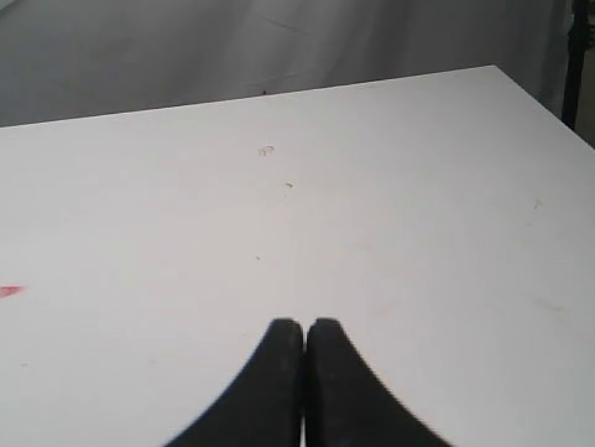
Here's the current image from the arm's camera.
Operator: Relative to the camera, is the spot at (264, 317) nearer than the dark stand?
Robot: yes
